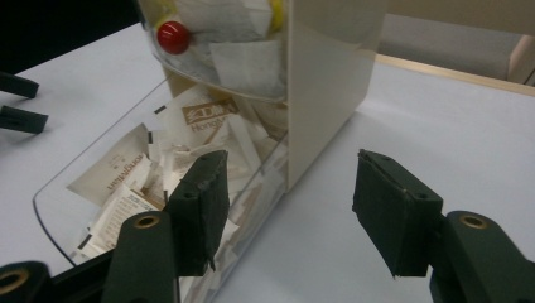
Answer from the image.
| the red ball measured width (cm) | 1.6 |
